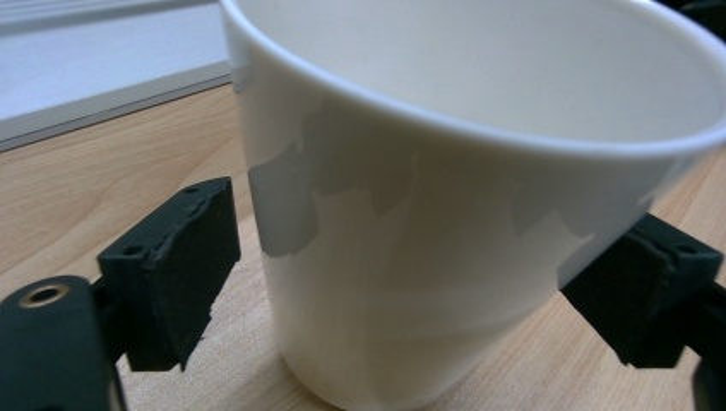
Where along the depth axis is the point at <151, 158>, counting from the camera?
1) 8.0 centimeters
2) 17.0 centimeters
2
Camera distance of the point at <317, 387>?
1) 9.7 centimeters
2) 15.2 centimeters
1
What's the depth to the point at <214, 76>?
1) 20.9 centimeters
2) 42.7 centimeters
1
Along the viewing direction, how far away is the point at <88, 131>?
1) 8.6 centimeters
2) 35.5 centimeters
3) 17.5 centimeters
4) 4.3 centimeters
3
